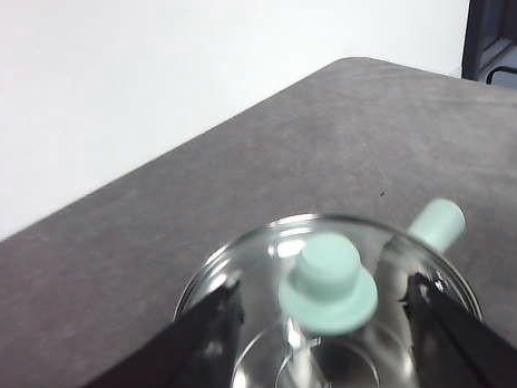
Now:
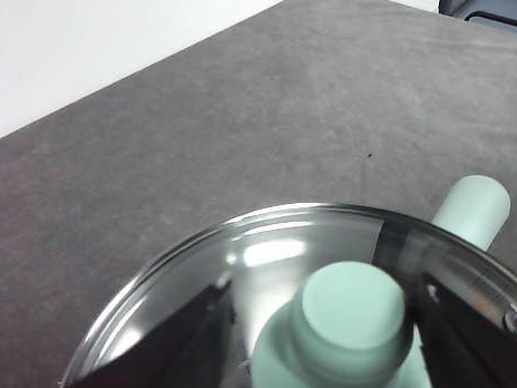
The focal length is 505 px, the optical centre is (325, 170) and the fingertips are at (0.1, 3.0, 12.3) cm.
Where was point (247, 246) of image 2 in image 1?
[280, 243]
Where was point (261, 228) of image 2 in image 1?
[288, 230]
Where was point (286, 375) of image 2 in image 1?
[297, 292]
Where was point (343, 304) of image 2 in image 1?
[325, 254]
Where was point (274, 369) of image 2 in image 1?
[291, 291]
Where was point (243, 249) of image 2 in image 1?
[278, 245]
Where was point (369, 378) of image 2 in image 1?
[337, 287]
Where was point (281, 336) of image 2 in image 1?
[294, 277]
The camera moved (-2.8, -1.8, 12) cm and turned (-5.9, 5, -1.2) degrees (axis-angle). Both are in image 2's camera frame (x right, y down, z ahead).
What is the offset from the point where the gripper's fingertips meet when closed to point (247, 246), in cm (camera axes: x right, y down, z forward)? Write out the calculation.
Same point in image 1: (280, 243)
Lens distortion: small
Corrected for the turn = (280, 243) rotated by (5.9, -5, 1.2) degrees = (235, 190)
Shift in y = 190 − 246 = -56 px
Pixels from centre = 190 − 170 = 20 px
Depth = (focal length × move down − pixels from centre × move ahead) / shift = (505 × (-1.8) − 20 × 12) / (-56) = (-909 − 240) / (-56) = -1149 / (-56) = 20.5 cm
Right of the camera = (x − centre x) × depth / focal length = (247 − 325) × 20.5 / 505 = -3.2 cm
Down from the camera = (y − centre y) × depth / focal length = (246 − 170) × 20.5 / 505 = 3.1 cm
Offset = (right, down, depth) − fingertips = (-3.2, 3.1, 20.5) − (0.1, 3.0, 12.3) = (-3.3, 0.1, 8.2) cm
Between the fingers? no
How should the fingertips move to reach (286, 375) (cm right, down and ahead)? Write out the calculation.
Same point in image 1: (297, 292)
Lens distortion: small
Corrected for the turn = (297, 292) rotated by (5.9, -5, 1.2) degrees = (251, 238)
Shift in y = 238 − 375 = -137 px
Pixels from centre = 238 − 170 = 68 px
Depth = (focal length × move down − pixels from centre × move ahead) / shift = (505 × (-1.8) − 68 × 12) / (-137) = (-909 − 816) / (-137) = -1725 / (-137) = 12.6 cm
Right of the camera = (x − centre x) × depth / focal length = (286 − 325) × 12.6 / 505 = -1.0 cm
Down from the camera = (y − centre y) × depth / focal length = (375 − 170) × 12.6 / 505 = 5.1 cm
Offset = (right, down, depth) − fingertips = (-1.0, 5.1, 12.6) − (0.1, 3.0, 12.3) = (-1.1, 2.1, 0.3) cm
Between the fingers? no
